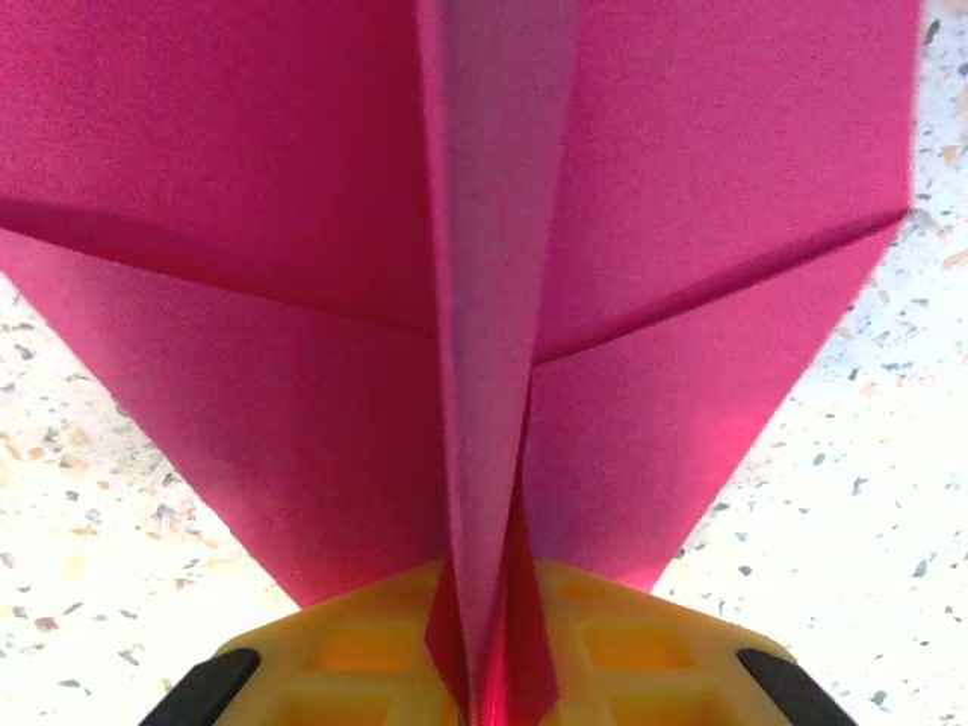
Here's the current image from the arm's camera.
The paper at pixel x=324, y=230 sits 5.9 cm from the gripper's fingertips.
